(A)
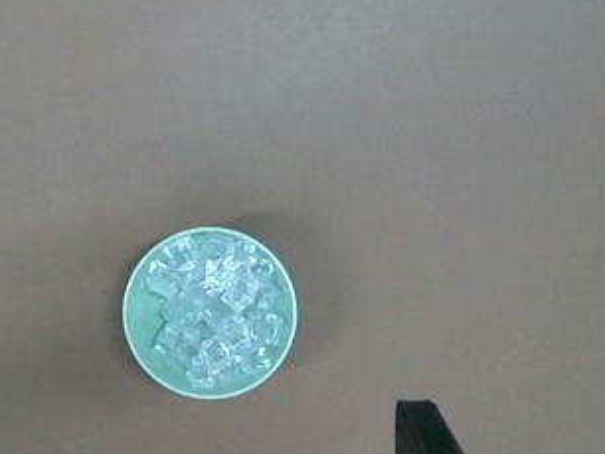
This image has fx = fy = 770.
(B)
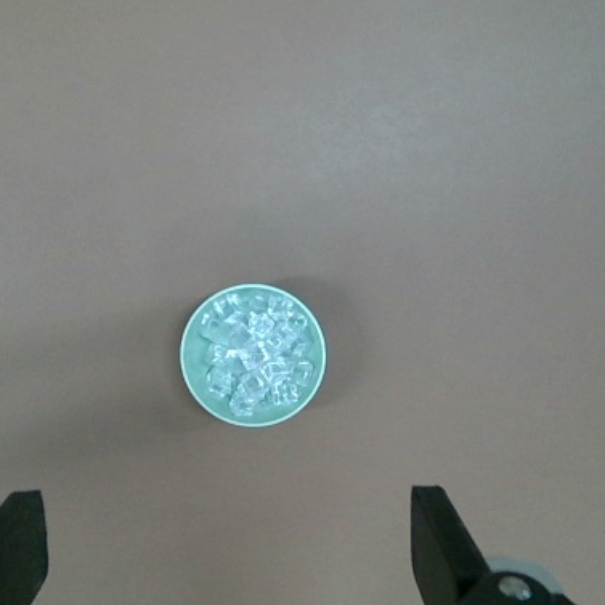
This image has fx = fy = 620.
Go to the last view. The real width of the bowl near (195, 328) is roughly 135 millimeters.
